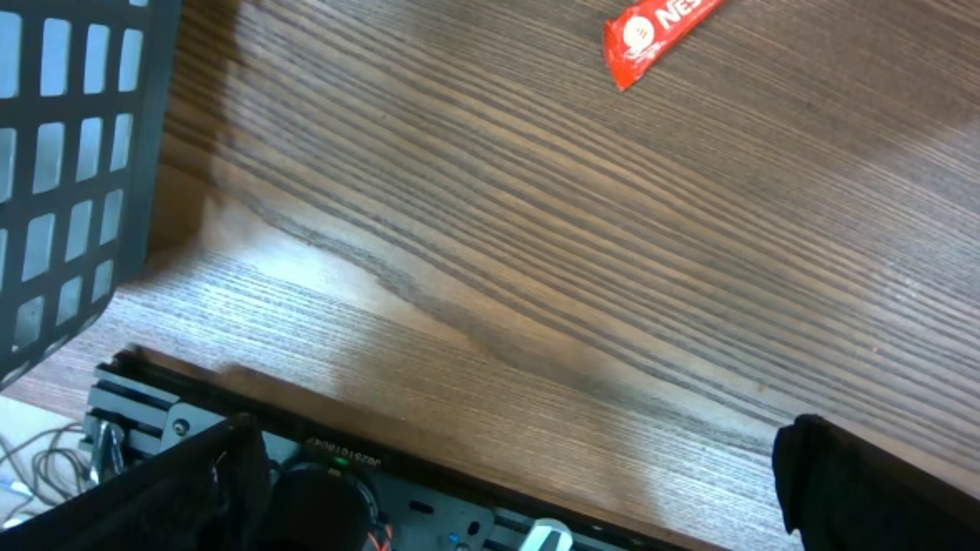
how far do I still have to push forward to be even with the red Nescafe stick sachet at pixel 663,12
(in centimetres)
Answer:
22.0
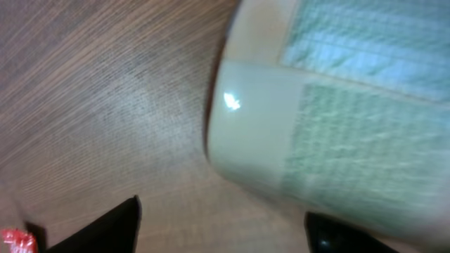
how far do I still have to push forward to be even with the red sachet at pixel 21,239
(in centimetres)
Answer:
6.3
